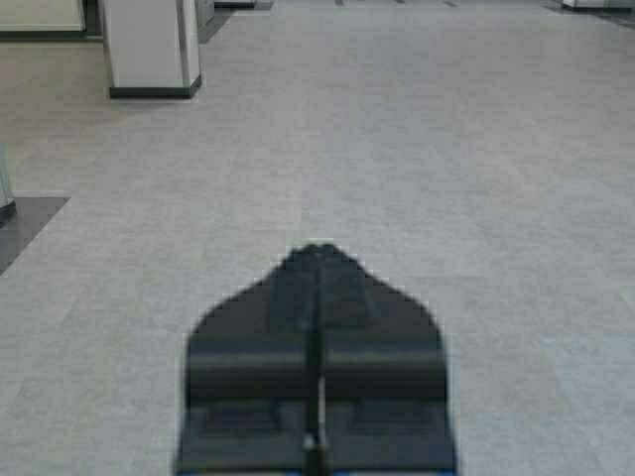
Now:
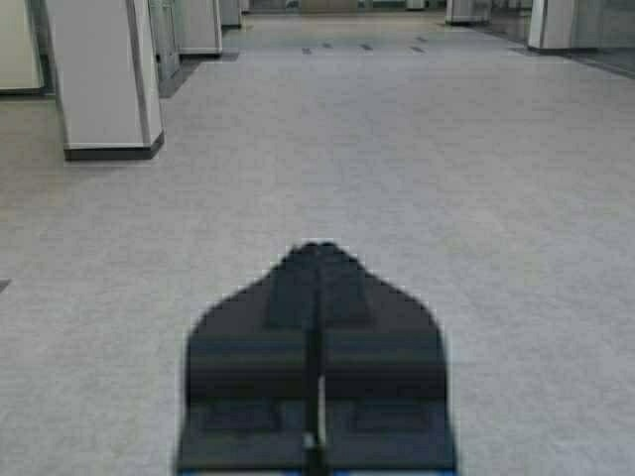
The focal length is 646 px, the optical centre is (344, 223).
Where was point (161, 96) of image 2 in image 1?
[199, 41]
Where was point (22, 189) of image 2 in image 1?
[73, 122]
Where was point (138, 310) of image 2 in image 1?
[183, 227]
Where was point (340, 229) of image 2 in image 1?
[365, 166]
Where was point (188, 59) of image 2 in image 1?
[221, 7]
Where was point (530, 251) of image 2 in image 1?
[541, 192]
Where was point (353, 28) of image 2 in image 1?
out of view
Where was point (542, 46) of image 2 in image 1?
[576, 4]
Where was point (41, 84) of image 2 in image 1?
[82, 27]
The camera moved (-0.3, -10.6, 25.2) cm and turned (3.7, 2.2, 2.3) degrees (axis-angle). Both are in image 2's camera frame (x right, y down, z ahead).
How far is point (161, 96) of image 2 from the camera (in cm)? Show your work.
In image 1: (199, 41)
Lens distortion: small
Corrected for the turn = (199, 41) rotated by (-3.7, -2.2, -2.3) degrees = (169, 90)
Disparity in x = 169 - 161 = 8 px, too small to triangulate
Depth: about 592.4 cm
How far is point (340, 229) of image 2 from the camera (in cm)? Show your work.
In image 1: (365, 166)
Lens distortion: small
Corrected for the turn = (365, 166) rotated by (-3.7, -2.2, -2.3) degrees = (339, 208)
Disparity in y = 208 - 229 = -21 px
Pixels from centre = 208 - 223 = -15 px
Depth = (focal length * move down - pixels from centre * move ahead) / disparity = (646 * (-10.6) - (-15) * 25.2) / (-21) = (-6847.6 - (-378)) / (-21) = -6469.6 / (-21) = 308.1 cm
